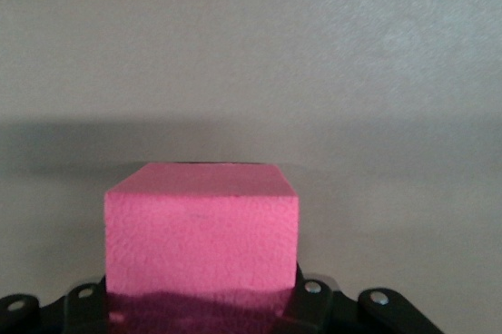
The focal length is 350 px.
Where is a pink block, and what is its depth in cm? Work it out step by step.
Pixel: (202, 235)
Edge pixels: (106, 251), (296, 251)
Size in the image = 296 - 106 = 190 px
Actual size ~ 5.9 cm
Depth = focal length * actual size / size in the image = 350 * 5.9 / 190 = 10.9 cm
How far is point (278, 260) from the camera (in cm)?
10.8
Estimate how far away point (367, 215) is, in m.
0.180
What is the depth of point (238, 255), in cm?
10.8
